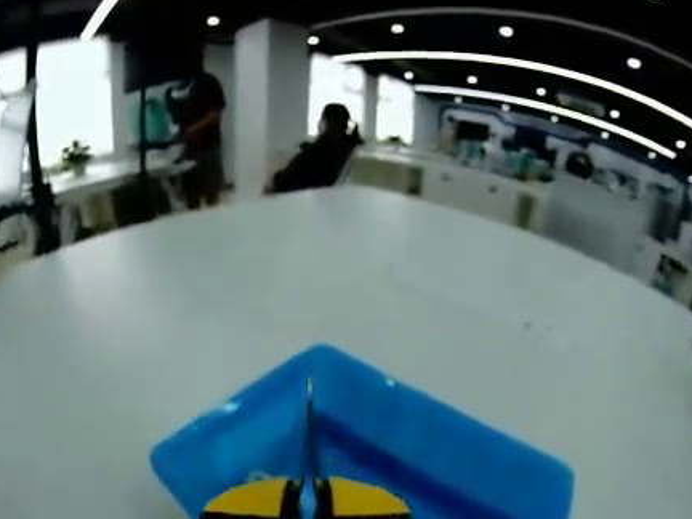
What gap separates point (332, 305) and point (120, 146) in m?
4.376

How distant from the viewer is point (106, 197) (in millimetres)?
2146

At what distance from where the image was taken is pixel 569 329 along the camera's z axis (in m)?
0.362

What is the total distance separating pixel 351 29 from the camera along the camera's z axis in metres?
4.078

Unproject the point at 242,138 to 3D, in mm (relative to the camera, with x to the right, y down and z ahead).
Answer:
(-1248, -1567, 3967)

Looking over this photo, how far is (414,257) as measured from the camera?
52.5 cm

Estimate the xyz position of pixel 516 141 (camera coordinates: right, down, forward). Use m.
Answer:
(2.799, -1.996, 4.831)

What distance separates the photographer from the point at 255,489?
80 millimetres

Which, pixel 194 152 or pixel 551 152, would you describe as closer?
pixel 194 152

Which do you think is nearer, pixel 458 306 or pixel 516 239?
pixel 458 306

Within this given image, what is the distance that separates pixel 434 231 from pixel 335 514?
0.654 metres

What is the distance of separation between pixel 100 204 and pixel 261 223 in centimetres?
239.1

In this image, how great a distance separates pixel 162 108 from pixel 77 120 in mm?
2770

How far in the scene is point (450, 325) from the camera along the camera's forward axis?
341 millimetres

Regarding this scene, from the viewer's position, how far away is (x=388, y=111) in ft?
18.723

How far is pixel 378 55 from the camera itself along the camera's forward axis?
4.661m

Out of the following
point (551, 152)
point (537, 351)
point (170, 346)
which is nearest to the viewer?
point (170, 346)

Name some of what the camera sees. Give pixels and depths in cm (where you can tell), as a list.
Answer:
- container [460, 481]: 15.1 cm
- tweezers [309, 426]
